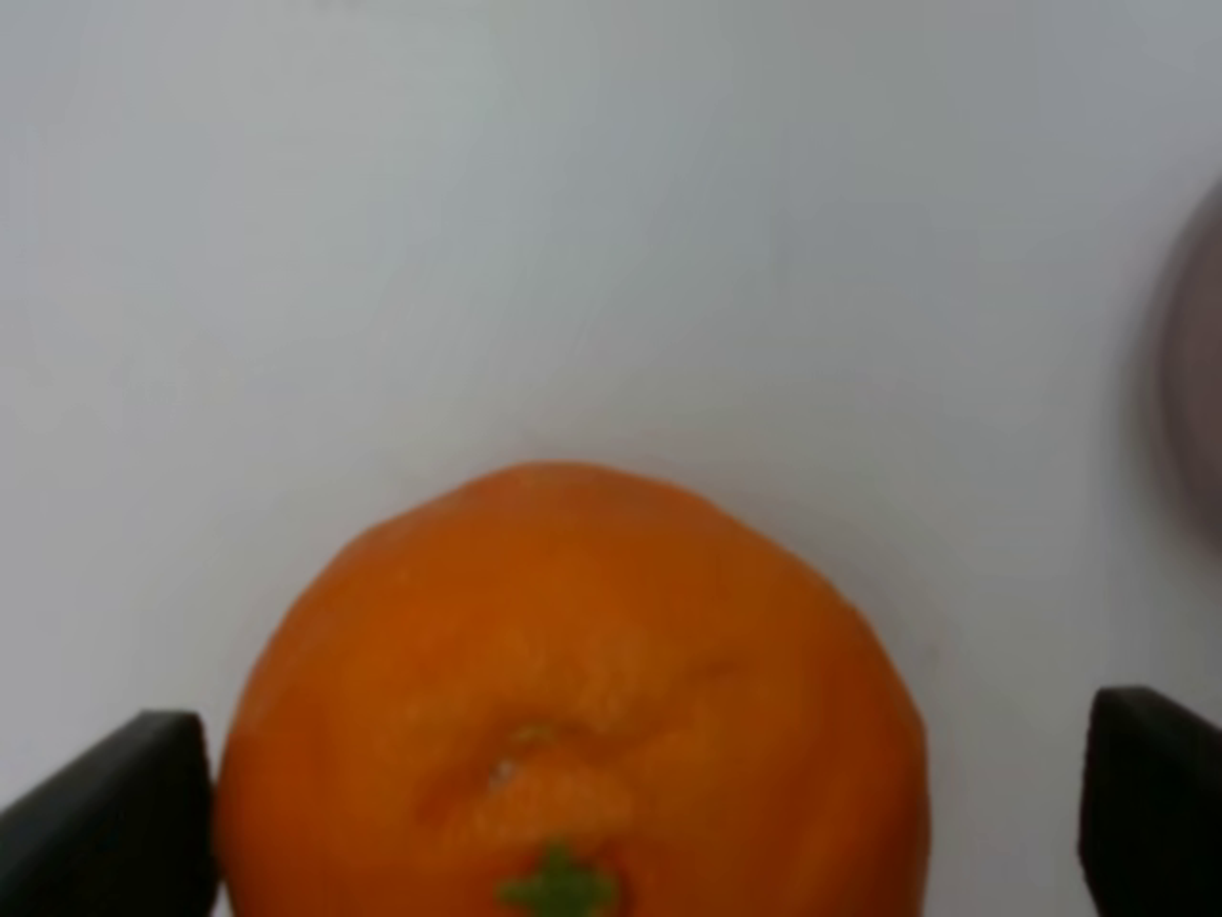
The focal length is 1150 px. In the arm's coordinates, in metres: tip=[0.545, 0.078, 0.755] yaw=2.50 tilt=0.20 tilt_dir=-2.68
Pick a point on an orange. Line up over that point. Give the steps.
Orange: at (575, 690)
Going straight down, the gripper lands at: (653, 762)
Error right in the picture ≈ -0.009 m
Error up in the picture ≈ 0.017 m
Picture right, in the arm's axes = (cos(yaw), sin(yaw)) = (cos(2.50), sin(2.50)) = (-0.801, 0.598)
Picture up, in the arm's axes = (-sin(yaw), cos(yaw)) = (-0.598, -0.801)
Move = error right * picture right + error up * picture up = -0.009 * (-0.801, 0.598) + 0.017 * (-0.598, -0.801) = (-0.003, -0.019) m
New position = tip + move = (0.545, 0.078) + (-0.003, -0.019) = (0.542, 0.059) m
Distance to move = sqrt((-0.003)^2 + (-0.019)^2) = 0.019 m
Lined up already (within 0.02 m)? 0.019 < 0.02, so yes
